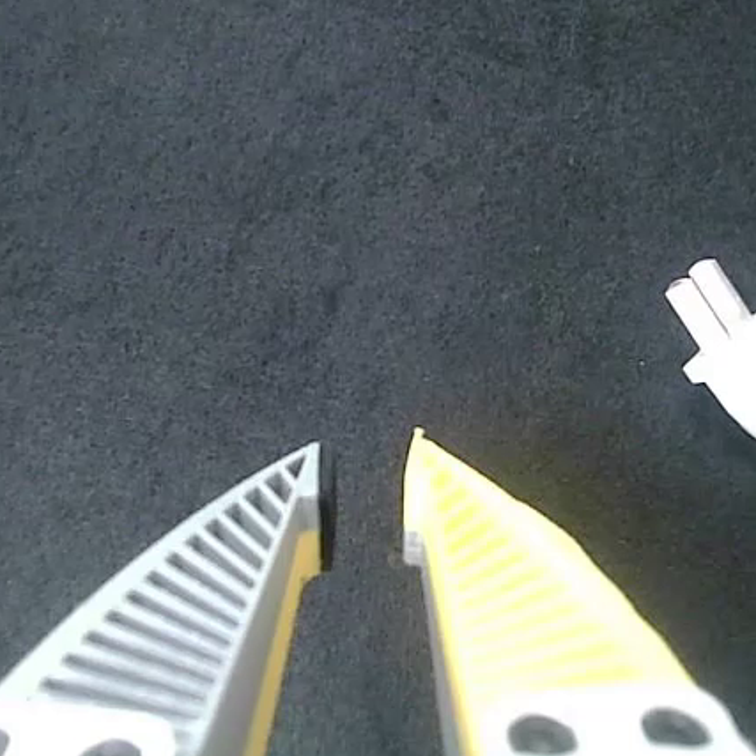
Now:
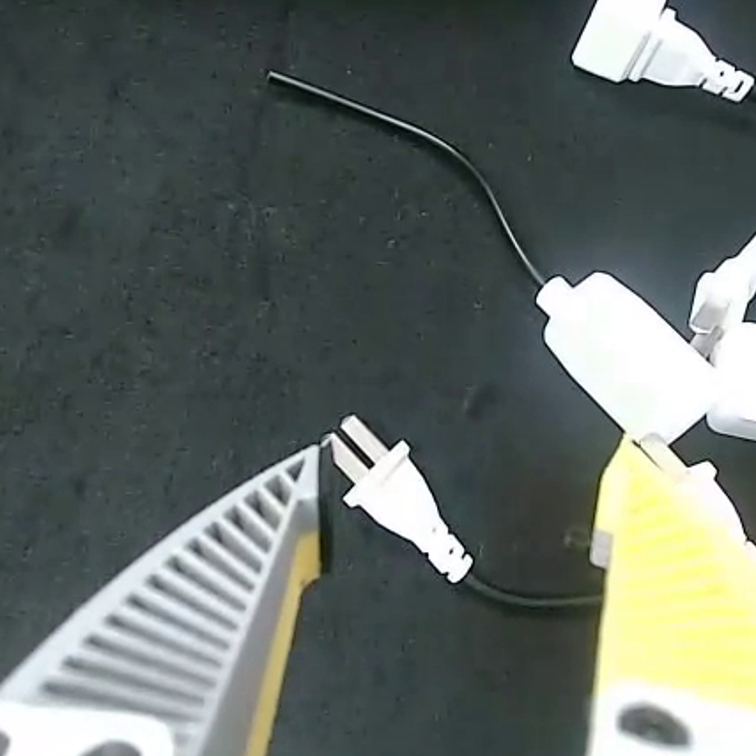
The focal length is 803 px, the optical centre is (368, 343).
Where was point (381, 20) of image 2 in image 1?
out of view
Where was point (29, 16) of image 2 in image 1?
out of view
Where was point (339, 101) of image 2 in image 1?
out of view
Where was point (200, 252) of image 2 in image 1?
[512, 12]
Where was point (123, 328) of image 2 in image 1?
[401, 105]
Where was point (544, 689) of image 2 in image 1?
out of view
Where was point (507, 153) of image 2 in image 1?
out of view
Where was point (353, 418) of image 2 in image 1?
[708, 264]
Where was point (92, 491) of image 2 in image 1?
[347, 308]
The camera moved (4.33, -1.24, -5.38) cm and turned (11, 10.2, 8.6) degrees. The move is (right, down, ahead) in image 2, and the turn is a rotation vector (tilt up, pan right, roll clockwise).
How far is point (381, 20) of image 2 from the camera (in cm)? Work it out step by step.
In image 1: out of view, so can't triangulate
Depth ≈ 29.5 cm
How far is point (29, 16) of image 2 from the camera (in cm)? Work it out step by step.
In image 1: out of view, so can't triangulate
Depth ≈ 29.1 cm
